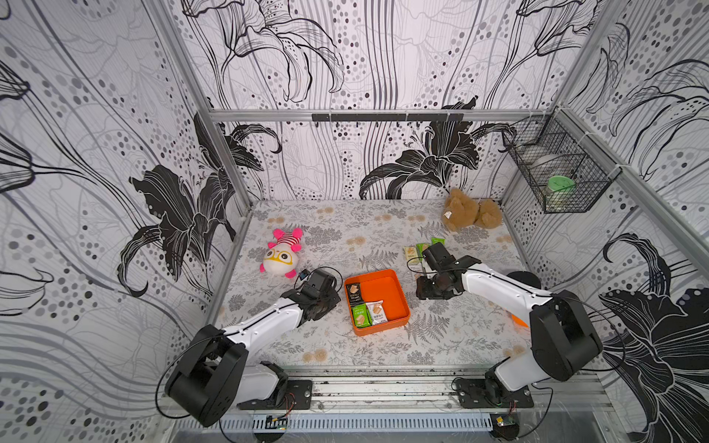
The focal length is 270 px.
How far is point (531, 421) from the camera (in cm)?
70.7
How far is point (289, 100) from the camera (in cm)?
91.5
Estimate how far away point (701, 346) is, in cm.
56.3
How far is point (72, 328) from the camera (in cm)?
52.5
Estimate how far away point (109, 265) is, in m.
0.594
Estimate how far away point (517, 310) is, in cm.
51.0
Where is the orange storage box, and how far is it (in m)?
(379, 301), 0.903 m
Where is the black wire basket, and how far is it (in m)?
(564, 165), 0.805 m
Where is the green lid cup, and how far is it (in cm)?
(558, 184), 80.3 cm
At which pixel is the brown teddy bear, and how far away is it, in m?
(460, 211), 1.070 m
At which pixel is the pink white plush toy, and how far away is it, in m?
(281, 257), 0.960 m
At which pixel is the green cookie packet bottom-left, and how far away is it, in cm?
(362, 318), 86.1 cm
